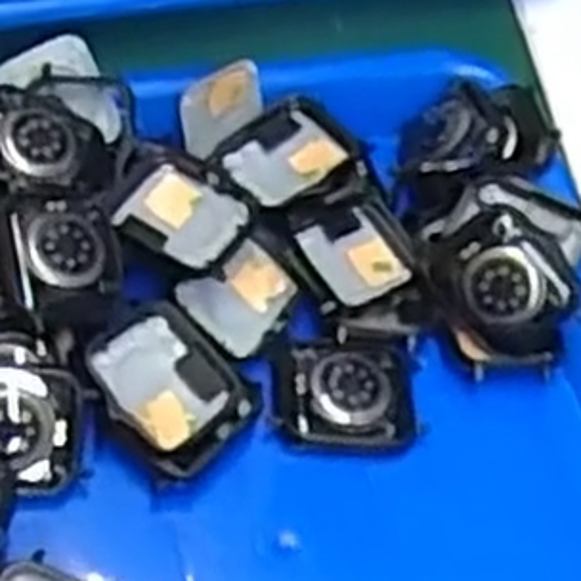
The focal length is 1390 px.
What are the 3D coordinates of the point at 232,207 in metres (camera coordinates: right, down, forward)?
(-0.018, -0.026, 0.438)

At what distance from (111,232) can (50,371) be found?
0.162ft

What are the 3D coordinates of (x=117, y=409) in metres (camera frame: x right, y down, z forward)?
(-0.050, 0.035, 0.403)

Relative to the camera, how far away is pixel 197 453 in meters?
0.407

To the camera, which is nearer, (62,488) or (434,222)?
(62,488)

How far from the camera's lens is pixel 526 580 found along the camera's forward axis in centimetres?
42.2

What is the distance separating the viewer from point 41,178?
422 mm

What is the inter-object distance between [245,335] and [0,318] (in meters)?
0.081

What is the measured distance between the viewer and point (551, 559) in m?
0.426

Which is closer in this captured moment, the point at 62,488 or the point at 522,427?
the point at 62,488

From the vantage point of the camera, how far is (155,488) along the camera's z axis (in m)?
0.403

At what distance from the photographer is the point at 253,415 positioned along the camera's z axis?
1.379 feet

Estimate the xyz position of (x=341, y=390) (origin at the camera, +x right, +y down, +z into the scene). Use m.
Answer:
(0.015, 0.031, 0.430)

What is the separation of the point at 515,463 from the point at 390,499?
0.138ft

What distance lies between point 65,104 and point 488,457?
0.174m

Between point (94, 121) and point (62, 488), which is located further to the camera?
point (94, 121)

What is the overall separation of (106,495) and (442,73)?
195 mm

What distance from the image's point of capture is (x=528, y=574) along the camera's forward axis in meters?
0.424

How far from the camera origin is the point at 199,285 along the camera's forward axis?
0.434m

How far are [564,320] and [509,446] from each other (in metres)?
0.043

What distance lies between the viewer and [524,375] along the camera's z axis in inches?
17.66
